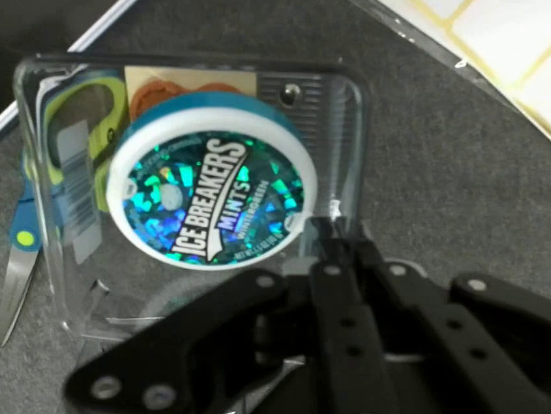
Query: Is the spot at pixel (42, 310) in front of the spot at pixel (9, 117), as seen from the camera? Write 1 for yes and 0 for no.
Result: 0
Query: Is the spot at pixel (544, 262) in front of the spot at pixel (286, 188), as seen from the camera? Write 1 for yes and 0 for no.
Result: 0
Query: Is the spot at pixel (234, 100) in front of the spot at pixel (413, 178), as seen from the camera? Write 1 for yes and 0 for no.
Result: 1
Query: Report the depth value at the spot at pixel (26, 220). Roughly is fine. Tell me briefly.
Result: Estimated at 279 mm.
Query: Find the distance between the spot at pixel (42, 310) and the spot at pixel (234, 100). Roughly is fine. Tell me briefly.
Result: roughly 233 mm
